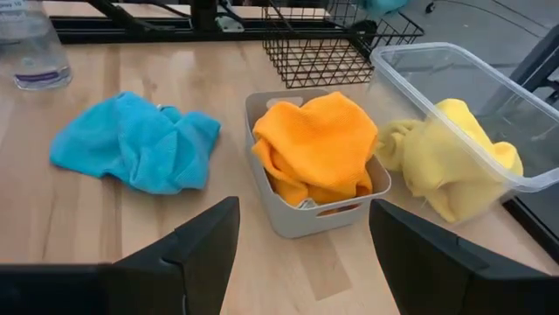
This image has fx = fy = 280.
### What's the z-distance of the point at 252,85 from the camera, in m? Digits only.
0.539

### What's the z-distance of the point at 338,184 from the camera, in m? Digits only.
0.304

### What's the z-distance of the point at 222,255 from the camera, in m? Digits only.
0.081

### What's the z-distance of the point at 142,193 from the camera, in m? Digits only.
0.352

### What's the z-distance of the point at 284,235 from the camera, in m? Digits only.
0.340

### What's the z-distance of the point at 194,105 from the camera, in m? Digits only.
0.476

